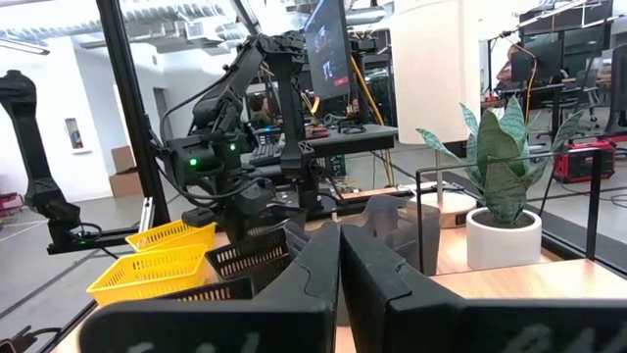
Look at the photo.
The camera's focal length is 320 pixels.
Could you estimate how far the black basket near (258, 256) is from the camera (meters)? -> 0.522
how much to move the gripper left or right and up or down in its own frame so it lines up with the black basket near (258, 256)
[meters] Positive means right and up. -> [-0.098, -0.247]
